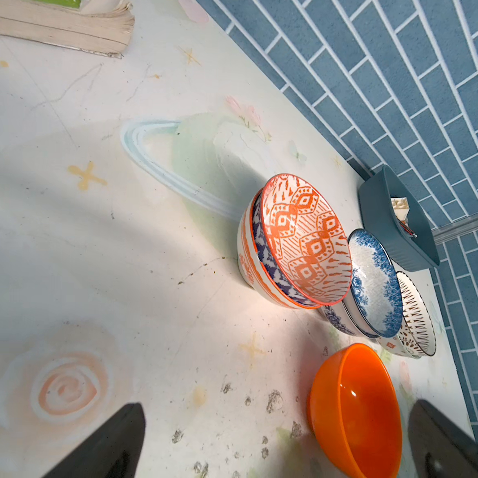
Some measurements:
How far is the plain orange bowl at (353, 402) beyond where the jaws currently end, along the gripper axis?
(A) 5.0 inches
(B) 10.5 inches

A

What advance is still needed to bring the fingertips level with the orange-white patterned bowl at (303, 230)?
(A) 8.3 inches
(B) 4.8 inches

A

I need the approach-axis distance from the fingertips to the blue flowered bowl at (263, 250).
(A) 10.4 inches
(B) 4.9 inches

B

